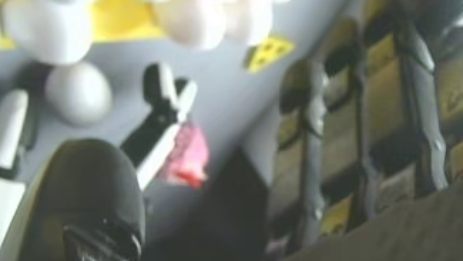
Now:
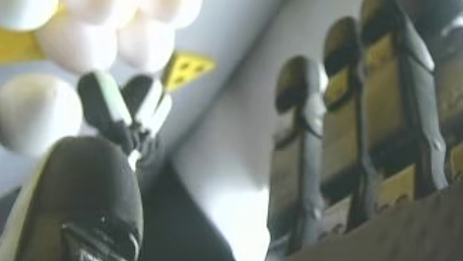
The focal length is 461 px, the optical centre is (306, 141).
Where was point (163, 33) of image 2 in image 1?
[264, 9]
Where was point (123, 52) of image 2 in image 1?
[229, 27]
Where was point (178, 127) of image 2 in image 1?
[256, 106]
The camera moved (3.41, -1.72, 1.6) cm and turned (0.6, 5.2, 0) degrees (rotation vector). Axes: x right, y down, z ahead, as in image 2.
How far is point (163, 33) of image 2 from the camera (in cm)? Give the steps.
Match in image 1: (264, 9)
Lens distortion: small
With the camera's turn undone = (264, 9) rotated by (-0.6, -5.2, 0) degrees = (222, 13)
Disparity in x = 222 - 163 = 59 px
Pixels from centre = 222 - 306 = -84 px
Depth = (focal length × move right - pixels from centre × move ahead) / disparity = (461 × 3.41 - (-84) × 1.6) / 59 = (1572.01 - (-134.4)) / 59 = 1706.41 / 59 = 28.9 cm
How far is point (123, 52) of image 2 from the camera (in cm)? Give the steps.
Match in image 1: (229, 27)
Lens distortion: small
With the camera's turn undone = (229, 27) rotated by (-0.6, -5.2, 0) degrees = (185, 30)
Disparity in x = 185 - 123 = 62 px
Pixels from centre = 185 - 306 = -121 px
Depth = (focal length × move right - pixels from centre × move ahead) / disparity = (461 × 3.41 - (-121) × 1.6) / 62 = (1572.01 - (-193.6)) / 62 = 1765.61 / 62 = 28.5 cm
